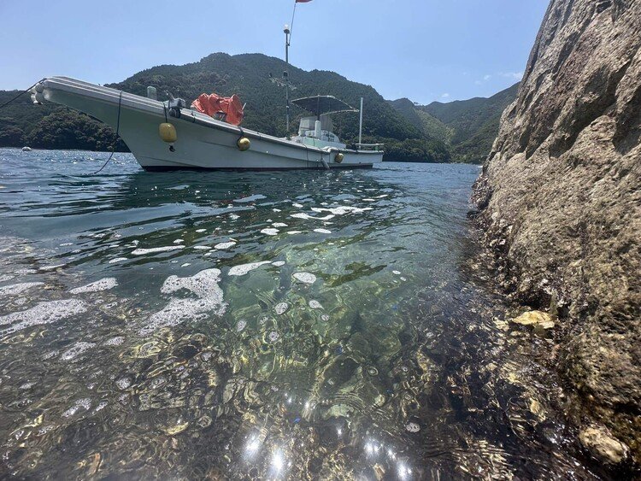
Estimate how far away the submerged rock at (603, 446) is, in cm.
135.2
